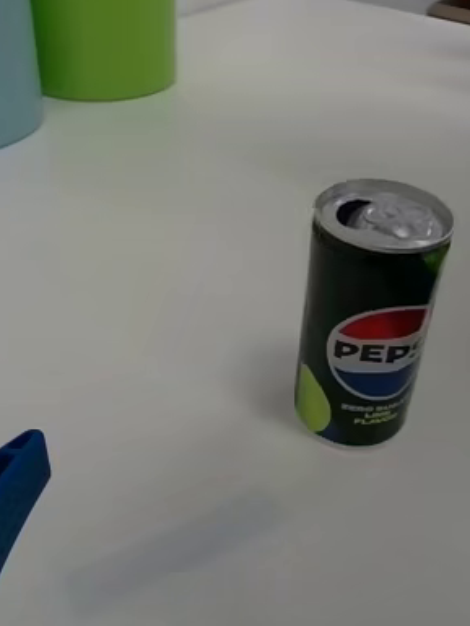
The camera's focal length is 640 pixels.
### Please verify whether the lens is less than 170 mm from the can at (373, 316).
no

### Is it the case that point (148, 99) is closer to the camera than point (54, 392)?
no

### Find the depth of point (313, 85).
roughly 644 mm

